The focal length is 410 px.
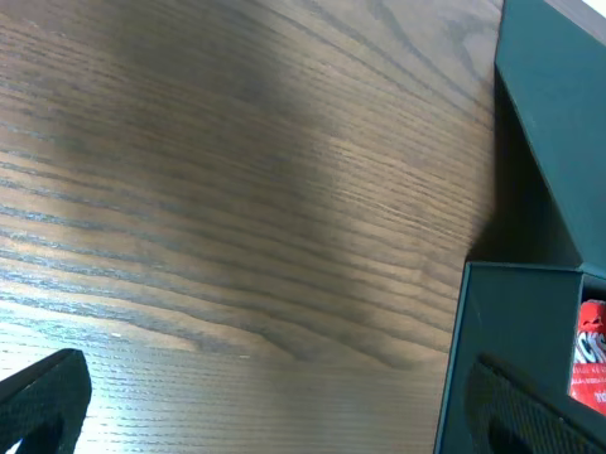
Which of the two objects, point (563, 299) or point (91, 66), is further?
point (563, 299)

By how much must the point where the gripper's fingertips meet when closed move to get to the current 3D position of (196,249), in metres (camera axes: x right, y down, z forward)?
(-0.051, -0.022, 0.126)

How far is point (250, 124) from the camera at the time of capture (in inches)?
9.33

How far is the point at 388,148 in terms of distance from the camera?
0.936ft

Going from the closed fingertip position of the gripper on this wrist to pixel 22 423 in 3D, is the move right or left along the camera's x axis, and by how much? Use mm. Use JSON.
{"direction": "left", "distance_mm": 42}

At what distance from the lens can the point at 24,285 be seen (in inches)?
7.12

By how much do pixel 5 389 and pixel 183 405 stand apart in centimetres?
16.4

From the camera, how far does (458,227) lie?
316mm

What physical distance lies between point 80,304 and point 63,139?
3.18 inches

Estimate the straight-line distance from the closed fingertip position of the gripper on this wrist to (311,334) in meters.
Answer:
0.163

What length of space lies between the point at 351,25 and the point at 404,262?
0.163m

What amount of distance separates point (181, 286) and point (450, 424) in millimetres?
218

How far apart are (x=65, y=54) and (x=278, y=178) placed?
127mm

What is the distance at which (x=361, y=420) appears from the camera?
27.1 centimetres

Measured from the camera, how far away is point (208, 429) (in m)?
0.222

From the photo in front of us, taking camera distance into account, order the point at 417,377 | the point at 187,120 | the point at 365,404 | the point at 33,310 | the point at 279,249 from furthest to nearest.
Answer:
1. the point at 417,377
2. the point at 365,404
3. the point at 279,249
4. the point at 187,120
5. the point at 33,310

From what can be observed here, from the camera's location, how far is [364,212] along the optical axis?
0.275 metres

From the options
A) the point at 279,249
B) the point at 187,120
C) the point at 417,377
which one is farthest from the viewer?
the point at 417,377

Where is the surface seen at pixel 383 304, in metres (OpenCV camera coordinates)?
(0.053, 0.052, 0.281)

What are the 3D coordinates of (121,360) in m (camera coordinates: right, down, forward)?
(-0.092, 0.067, 0.201)

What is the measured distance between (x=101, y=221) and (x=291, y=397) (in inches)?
5.88

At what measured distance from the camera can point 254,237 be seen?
23.7 cm

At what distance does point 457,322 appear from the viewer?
312mm

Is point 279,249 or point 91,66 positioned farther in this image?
point 279,249

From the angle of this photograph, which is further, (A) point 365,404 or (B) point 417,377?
(B) point 417,377

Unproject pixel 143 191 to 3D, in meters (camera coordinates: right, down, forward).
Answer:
(-0.083, -0.019, 0.207)

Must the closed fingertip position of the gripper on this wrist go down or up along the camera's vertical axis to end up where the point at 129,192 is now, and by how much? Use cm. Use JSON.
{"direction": "up", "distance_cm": 5.2}
